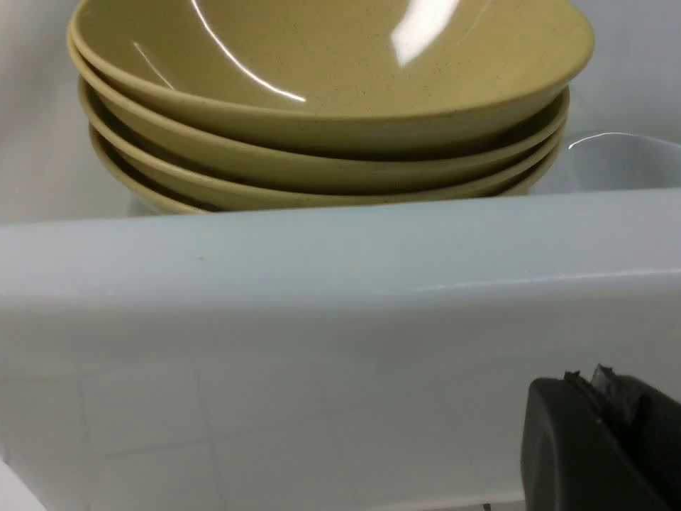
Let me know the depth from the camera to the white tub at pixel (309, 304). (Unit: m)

around 0.127m

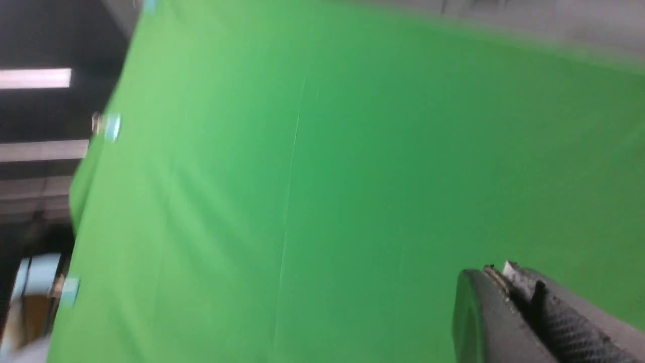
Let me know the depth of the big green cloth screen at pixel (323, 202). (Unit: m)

around 0.639m

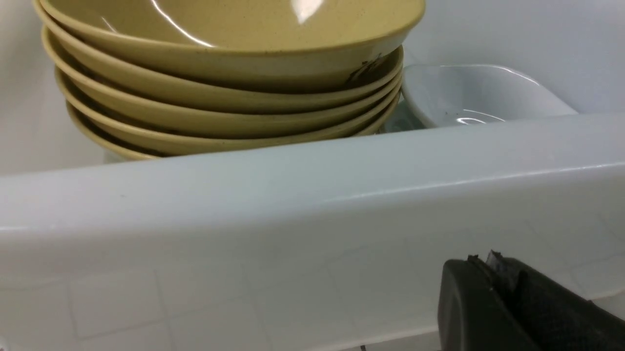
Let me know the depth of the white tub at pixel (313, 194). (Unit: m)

around 0.126m

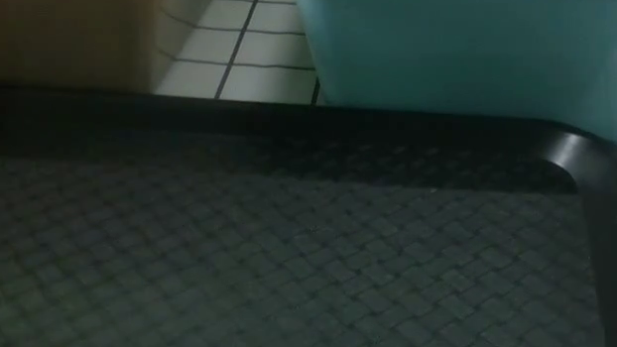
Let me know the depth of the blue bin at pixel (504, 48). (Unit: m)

around 0.397m

